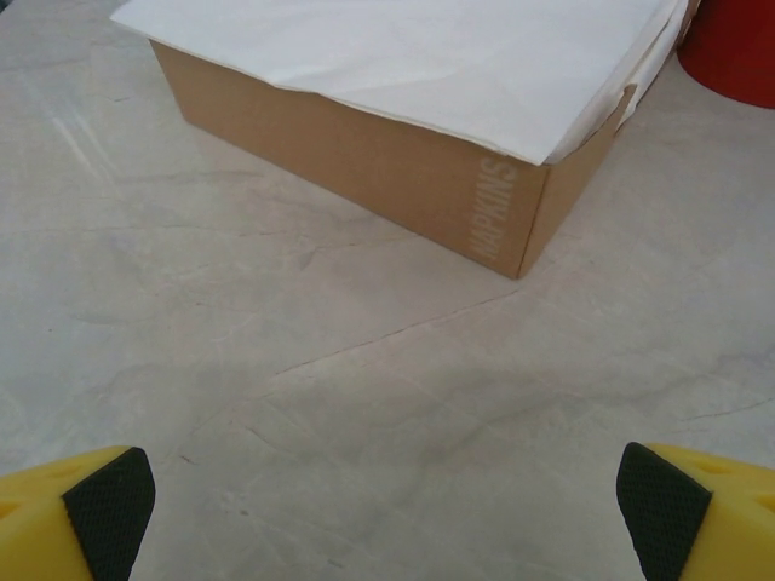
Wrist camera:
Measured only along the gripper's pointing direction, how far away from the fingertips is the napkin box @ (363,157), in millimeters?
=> 121
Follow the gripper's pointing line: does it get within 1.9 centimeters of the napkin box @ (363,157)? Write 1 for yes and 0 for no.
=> 0
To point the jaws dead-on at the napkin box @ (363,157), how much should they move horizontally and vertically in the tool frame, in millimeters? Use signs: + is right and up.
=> [-7, 38]
